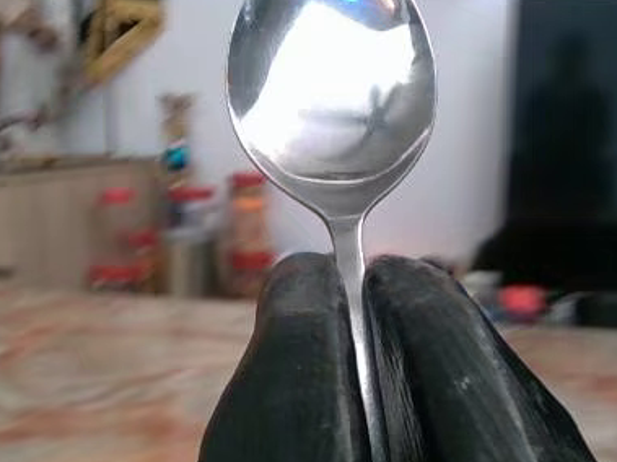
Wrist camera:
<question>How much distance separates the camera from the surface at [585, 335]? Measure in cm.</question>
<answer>86.6 cm</answer>
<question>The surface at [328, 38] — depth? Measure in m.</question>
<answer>0.119 m</answer>
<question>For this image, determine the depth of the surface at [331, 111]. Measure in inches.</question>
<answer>4.6 in</answer>
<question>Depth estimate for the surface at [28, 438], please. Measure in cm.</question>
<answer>49.3 cm</answer>
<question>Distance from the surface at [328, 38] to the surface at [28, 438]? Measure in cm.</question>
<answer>47.3 cm</answer>
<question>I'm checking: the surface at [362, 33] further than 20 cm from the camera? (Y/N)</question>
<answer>N</answer>
